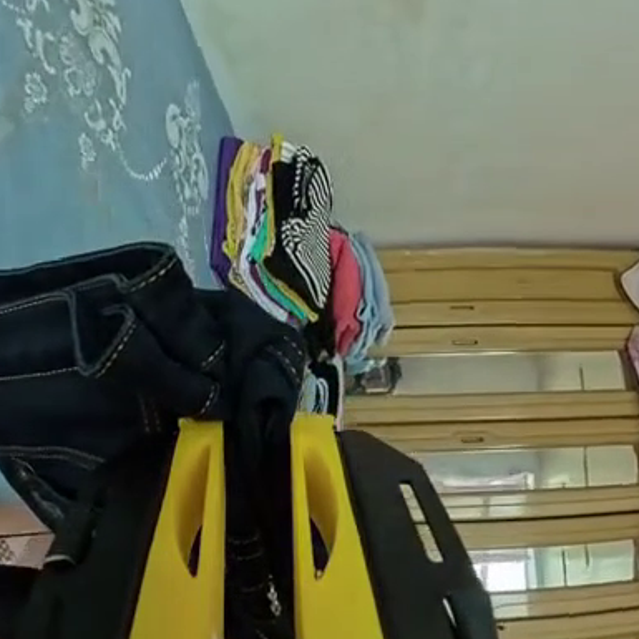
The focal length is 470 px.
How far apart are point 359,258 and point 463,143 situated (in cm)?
62.5

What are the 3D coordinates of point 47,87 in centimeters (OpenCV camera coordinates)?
(-36.9, -35.7, 57.0)

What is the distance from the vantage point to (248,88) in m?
1.523

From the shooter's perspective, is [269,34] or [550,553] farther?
[550,553]

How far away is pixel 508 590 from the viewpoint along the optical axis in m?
1.887

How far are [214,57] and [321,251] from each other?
2.363 ft

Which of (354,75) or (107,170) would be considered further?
(354,75)

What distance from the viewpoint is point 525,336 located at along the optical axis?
2292mm

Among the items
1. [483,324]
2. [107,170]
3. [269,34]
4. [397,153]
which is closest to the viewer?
[107,170]

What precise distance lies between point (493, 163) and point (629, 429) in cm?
147.7

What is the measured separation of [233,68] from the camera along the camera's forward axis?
1436 millimetres

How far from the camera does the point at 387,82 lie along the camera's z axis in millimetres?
1530

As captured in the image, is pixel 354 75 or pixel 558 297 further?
pixel 558 297

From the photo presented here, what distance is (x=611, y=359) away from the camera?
226.3cm

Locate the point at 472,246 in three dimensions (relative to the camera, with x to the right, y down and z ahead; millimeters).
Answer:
(810, -408, 2462)

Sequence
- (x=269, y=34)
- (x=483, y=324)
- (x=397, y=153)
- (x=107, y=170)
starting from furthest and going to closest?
(x=483, y=324)
(x=397, y=153)
(x=269, y=34)
(x=107, y=170)

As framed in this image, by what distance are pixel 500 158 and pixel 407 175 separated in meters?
0.393

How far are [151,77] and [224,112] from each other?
2.003 ft

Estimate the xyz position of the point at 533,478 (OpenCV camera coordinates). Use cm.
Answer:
(107.1, 72.0, 207.8)

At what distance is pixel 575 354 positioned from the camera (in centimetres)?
228.6

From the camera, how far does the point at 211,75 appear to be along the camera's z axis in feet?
4.697

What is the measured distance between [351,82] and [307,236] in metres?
0.605

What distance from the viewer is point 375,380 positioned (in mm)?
2265
